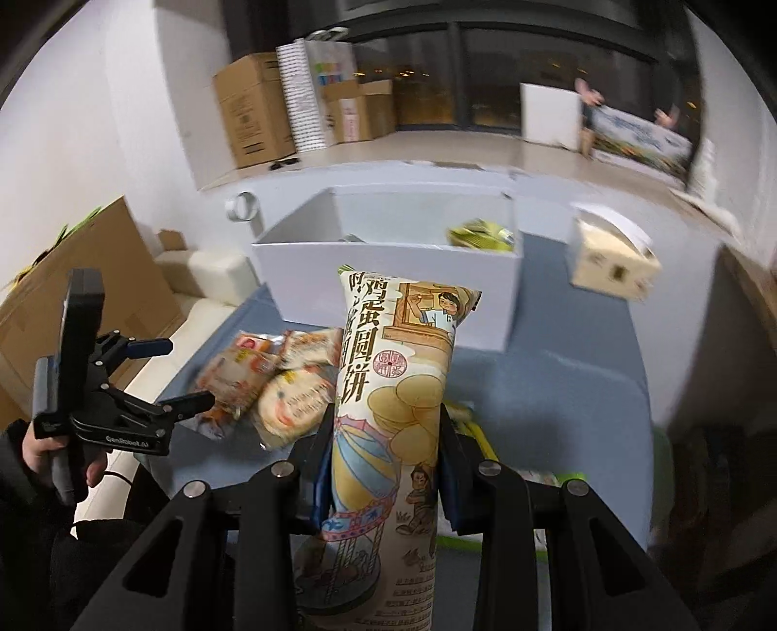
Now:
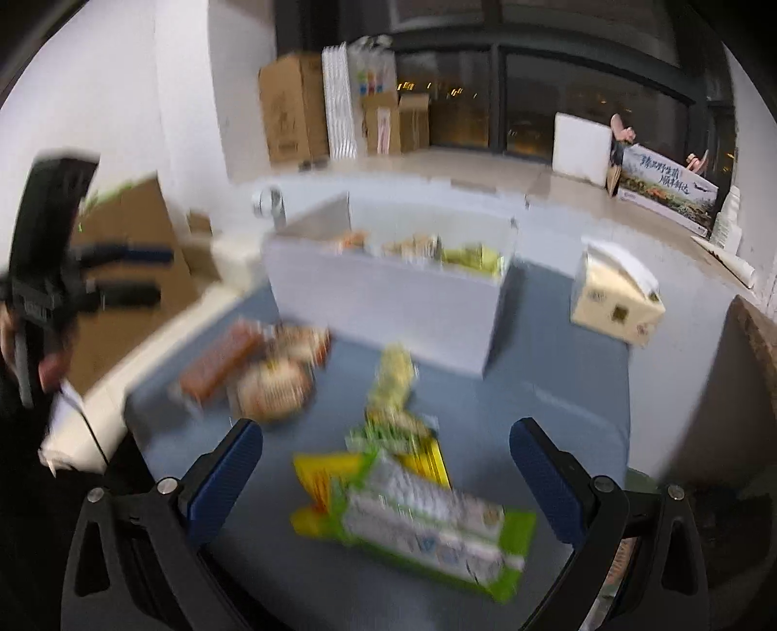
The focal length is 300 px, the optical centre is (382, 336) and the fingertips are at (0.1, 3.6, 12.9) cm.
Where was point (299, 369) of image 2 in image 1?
[318, 374]
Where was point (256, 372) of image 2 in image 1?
[274, 385]
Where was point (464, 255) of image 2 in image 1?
[469, 235]
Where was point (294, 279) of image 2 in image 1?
[295, 282]
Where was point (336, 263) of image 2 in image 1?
[338, 259]
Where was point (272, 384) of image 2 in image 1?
[295, 394]
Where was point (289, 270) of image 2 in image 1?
[287, 273]
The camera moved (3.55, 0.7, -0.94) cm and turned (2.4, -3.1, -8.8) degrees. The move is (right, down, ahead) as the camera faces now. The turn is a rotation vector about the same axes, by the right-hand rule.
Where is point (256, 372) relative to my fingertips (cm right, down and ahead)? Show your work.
In image 1: (274, 385)
Lens distortion: too large to triangulate
Estimated depth ~ 30.7 cm
Right of the camera ~ -13.9 cm
Down from the camera ~ 4.0 cm
Offset = (right, down, depth) - fingertips = (-13.9, 4.0, 30.7) - (0.1, 3.6, 12.9) = (-14.0, 0.4, 17.8) cm
If I closed now, would that point be between the fingertips? no
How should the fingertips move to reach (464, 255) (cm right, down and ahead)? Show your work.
In image 1: (469, 235)
Lens distortion: too large to triangulate
Estimated depth ~ 30.5 cm
Right of the camera ~ 8.7 cm
Down from the camera ~ -8.6 cm
Offset = (right, down, depth) - fingertips = (8.7, -8.6, 30.5) - (0.1, 3.6, 12.9) = (8.6, -12.2, 17.6) cm
If I closed now, would that point be between the fingertips? no
